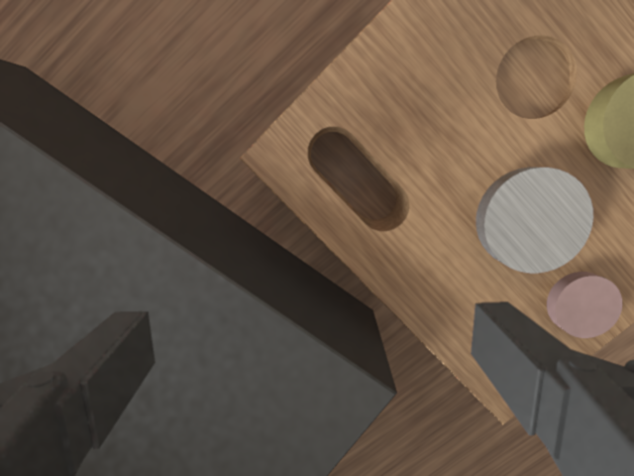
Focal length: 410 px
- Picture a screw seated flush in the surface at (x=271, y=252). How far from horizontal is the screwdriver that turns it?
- 0°.
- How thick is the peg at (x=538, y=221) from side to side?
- 4 cm.
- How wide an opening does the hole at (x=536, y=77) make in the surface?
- 3 cm.
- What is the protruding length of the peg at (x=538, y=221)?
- 1 cm.
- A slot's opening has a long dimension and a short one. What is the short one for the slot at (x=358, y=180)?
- 2 cm.
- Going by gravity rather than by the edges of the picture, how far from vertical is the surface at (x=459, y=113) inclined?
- 90°.
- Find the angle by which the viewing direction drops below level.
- 79°.
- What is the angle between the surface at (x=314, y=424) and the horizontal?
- 0°.
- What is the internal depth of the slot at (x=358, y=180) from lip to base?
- 3 cm.
